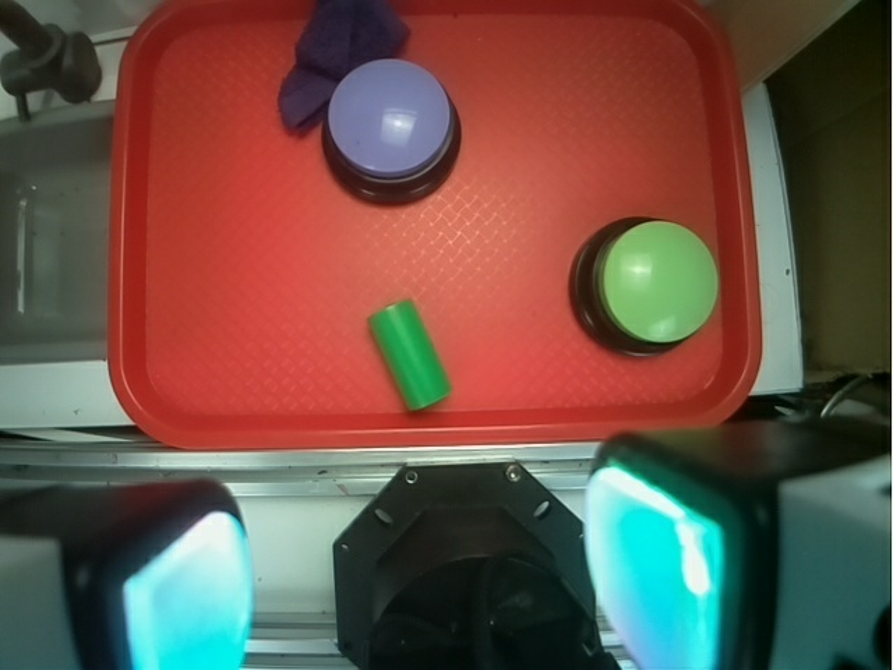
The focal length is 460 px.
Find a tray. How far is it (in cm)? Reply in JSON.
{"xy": [209, 278], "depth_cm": 28.9}
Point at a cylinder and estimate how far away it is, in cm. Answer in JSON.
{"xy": [408, 355], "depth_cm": 26.9}
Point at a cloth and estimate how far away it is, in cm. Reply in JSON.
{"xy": [328, 55], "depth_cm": 27.6}
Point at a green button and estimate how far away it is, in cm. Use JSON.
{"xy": [656, 284], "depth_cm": 26.5}
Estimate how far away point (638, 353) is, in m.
0.28
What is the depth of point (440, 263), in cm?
29.5
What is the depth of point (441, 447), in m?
0.28
